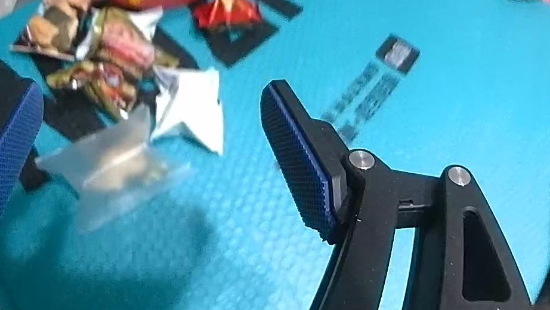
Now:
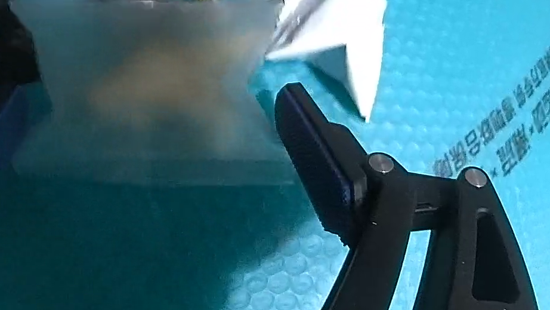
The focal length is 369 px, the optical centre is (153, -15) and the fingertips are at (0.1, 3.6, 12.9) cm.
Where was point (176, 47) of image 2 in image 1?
[116, 146]
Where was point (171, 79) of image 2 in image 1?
[116, 161]
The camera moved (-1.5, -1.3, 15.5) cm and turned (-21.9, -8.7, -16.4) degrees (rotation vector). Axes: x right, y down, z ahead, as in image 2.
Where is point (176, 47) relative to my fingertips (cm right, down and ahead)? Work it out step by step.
In image 1: (116, 146)
Lens distortion: too large to triangulate
Estimated depth: about 13.9 cm
Right of the camera = (x - centre x) * depth / focal length = (176 - 153) * 13.9 / 369 = 0.9 cm
Down from the camera = (y - centre y) * depth / focal length = (47 - (-15)) * 13.9 / 369 = 2.3 cm
Offset = (right, down, depth) - fingertips = (0.9, 2.3, 13.9) - (0.1, 3.6, 12.9) = (0.8, -1.3, 1.0) cm
If I closed now, would that point be between the fingertips? maybe
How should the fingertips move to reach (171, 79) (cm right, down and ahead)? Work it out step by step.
In image 1: (116, 161)
Lens distortion: too large to triangulate
Estimated depth: about 13.4 cm
Right of the camera = (x - centre x) * depth / focal length = (171 - 153) * 13.4 / 369 = 0.7 cm
Down from the camera = (y - centre y) * depth / focal length = (79 - (-15)) * 13.4 / 369 = 3.4 cm
Offset = (right, down, depth) - fingertips = (0.7, 3.4, 13.4) - (0.1, 3.6, 12.9) = (0.6, -0.2, 0.5) cm
If I closed now, would that point be between the fingertips? maybe
